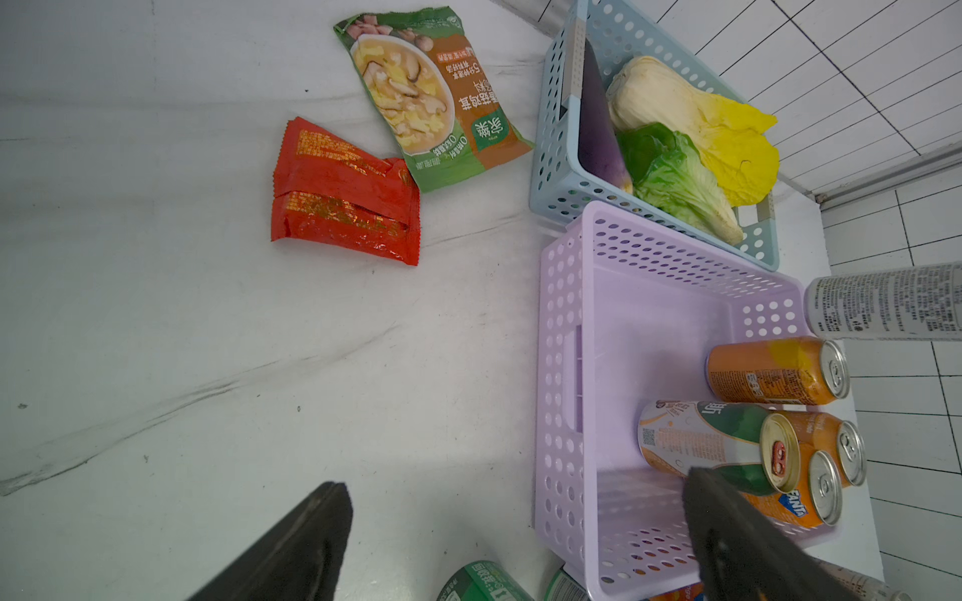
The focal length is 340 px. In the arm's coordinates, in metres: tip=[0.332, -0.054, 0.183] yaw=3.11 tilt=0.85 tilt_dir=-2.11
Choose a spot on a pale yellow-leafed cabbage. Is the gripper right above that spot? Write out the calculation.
Pale yellow-leafed cabbage: at (649, 94)
Spot straight below the gripper: (378, 431)
Error right in the picture ≈ 0.227 m
Error up in the picture ≈ 0.297 m
Picture right, in the arm's axes = (cos(yaw), sin(yaw)) = (cos(3.11), sin(3.11)) = (-1.000, 0.032)
Picture up, in the arm's axes = (-sin(yaw), cos(yaw)) = (-0.032, -1.000)
Move = error right * picture right + error up * picture up = 0.227 * (-1.000, 0.032) + 0.297 * (-0.032, -1.000) = (-0.237, -0.290) m
New position = tip + move = (0.332, -0.054) + (-0.237, -0.290) = (0.095, -0.344) m
Distance to move = sqrt((-0.237)^2 + (-0.290)^2) = 0.375 m
Lined up (within 0.02 m)? 0.375 >= 0.02, so no
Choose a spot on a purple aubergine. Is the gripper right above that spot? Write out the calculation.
Purple aubergine: at (599, 153)
Spot straight below the gripper: (378, 431)
Error right in the picture ≈ 0.170 m
Error up in the picture ≈ 0.226 m
Picture right, in the arm's axes = (cos(yaw), sin(yaw)) = (cos(3.11), sin(3.11)) = (-1.000, 0.032)
Picture up, in the arm's axes = (-sin(yaw), cos(yaw)) = (-0.032, -1.000)
Move = error right * picture right + error up * picture up = 0.170 * (-1.000, 0.032) + 0.226 * (-0.032, -1.000) = (-0.177, -0.221) m
New position = tip + move = (0.332, -0.054) + (-0.177, -0.221) = (0.155, -0.275) m
Distance to move = sqrt((-0.177)^2 + (-0.221)^2) = 0.283 m
Lined up (within 0.02 m)? 0.283 >= 0.02, so no
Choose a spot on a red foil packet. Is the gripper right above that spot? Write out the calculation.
Red foil packet: at (345, 195)
Spot straight below the gripper: (378, 431)
Error right in the picture ≈ -0.038 m
Error up in the picture ≈ 0.149 m
Picture right, in the arm's axes = (cos(yaw), sin(yaw)) = (cos(3.11), sin(3.11)) = (-1.000, 0.032)
Picture up, in the arm's axes = (-sin(yaw), cos(yaw)) = (-0.032, -1.000)
Move = error right * picture right + error up * picture up = -0.038 * (-1.000, 0.032) + 0.149 * (-0.032, -1.000) = (0.033, -0.150) m
New position = tip + move = (0.332, -0.054) + (0.033, -0.150) = (0.365, -0.204) m
Distance to move = sqrt(0.033^2 + (-0.150)^2) = 0.154 m
Lined up (within 0.02 m)? 0.154 >= 0.02, so no
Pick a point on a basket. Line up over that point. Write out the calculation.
Basket: at (646, 295)
Spot straight below the gripper: (378, 431)
Error right in the picture ≈ 0.284 m
Error up in the picture ≈ 0.124 m
Picture right, in the arm's axes = (cos(yaw), sin(yaw)) = (cos(3.11), sin(3.11)) = (-1.000, 0.032)
Picture up, in the arm's axes = (-sin(yaw), cos(yaw)) = (-0.032, -1.000)
Move = error right * picture right + error up * picture up = 0.284 * (-1.000, 0.032) + 0.124 * (-0.032, -1.000) = (-0.288, -0.115) m
New position = tip + move = (0.332, -0.054) + (-0.288, -0.115) = (0.044, -0.169) m
Distance to move = sqrt((-0.288)^2 + (-0.115)^2) = 0.310 m
Lined up before moving (within 0.02 m)? 0.310 >= 0.02, so no
